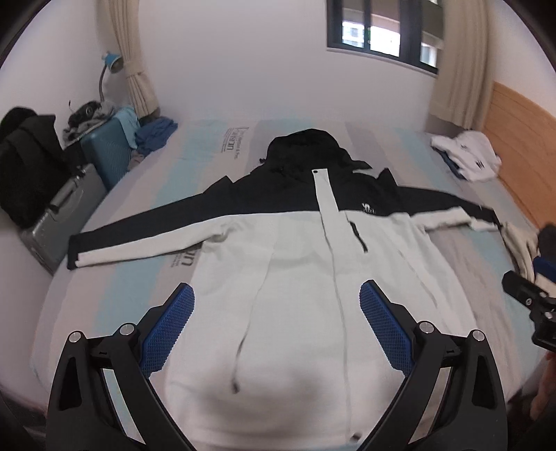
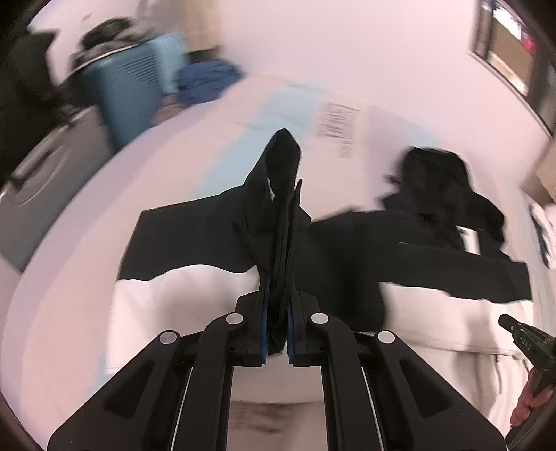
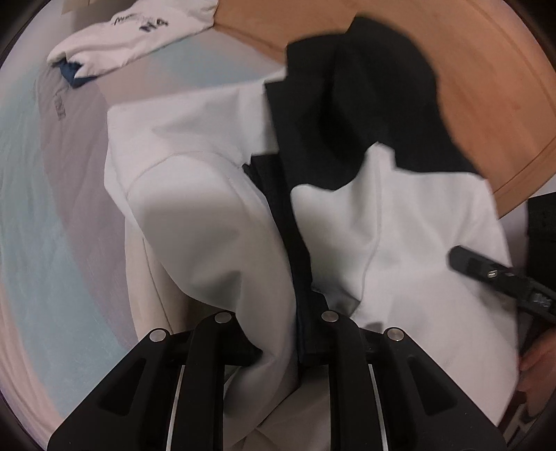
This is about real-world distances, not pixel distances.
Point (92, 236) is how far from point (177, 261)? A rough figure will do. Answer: 16 cm
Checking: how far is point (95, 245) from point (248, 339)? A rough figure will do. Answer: 18 cm
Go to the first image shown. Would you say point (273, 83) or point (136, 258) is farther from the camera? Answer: Point (273, 83)
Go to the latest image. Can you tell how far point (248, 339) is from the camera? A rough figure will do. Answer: 7 cm
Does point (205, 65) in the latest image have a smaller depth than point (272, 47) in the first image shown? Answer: Yes
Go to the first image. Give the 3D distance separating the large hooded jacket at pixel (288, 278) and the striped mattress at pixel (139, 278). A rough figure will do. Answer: 32 cm
